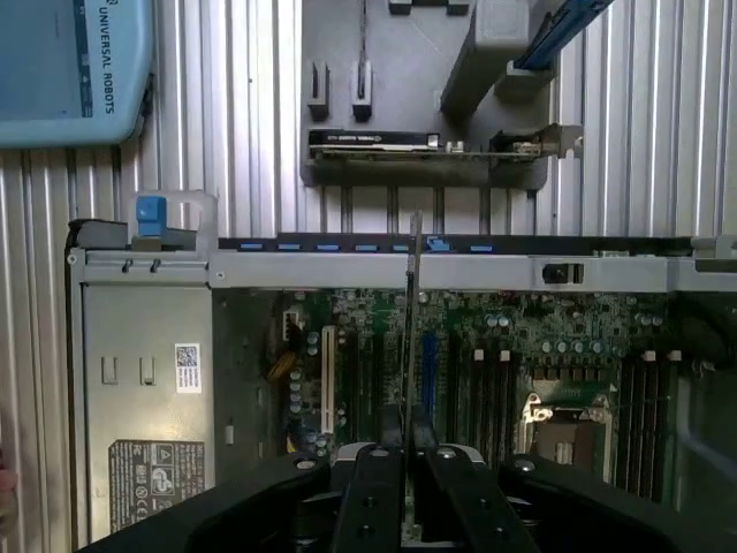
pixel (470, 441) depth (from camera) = 37.6cm
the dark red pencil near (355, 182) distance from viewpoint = can't see any dark red pencil
